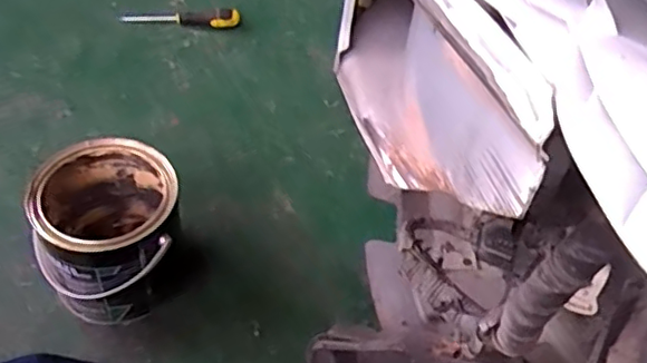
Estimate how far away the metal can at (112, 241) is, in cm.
80.6
